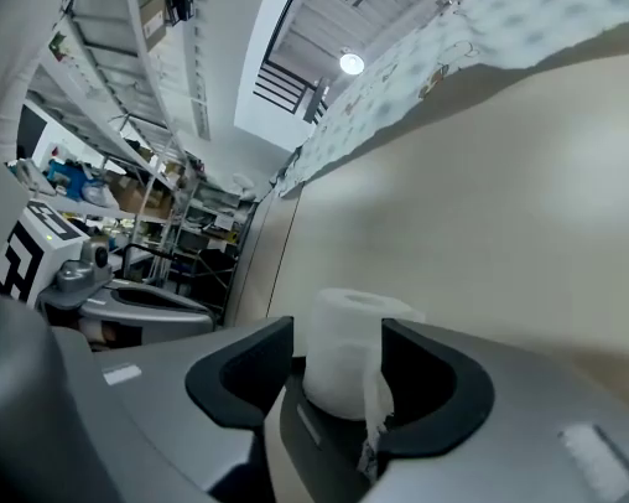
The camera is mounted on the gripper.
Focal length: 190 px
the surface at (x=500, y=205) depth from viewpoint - 4.7 inches
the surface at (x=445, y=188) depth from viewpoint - 7.0 inches
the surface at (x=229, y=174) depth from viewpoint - 119.3 inches
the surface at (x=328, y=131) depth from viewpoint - 22.9 inches
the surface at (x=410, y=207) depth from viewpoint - 8.8 inches
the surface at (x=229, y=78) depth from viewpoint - 53.6 inches
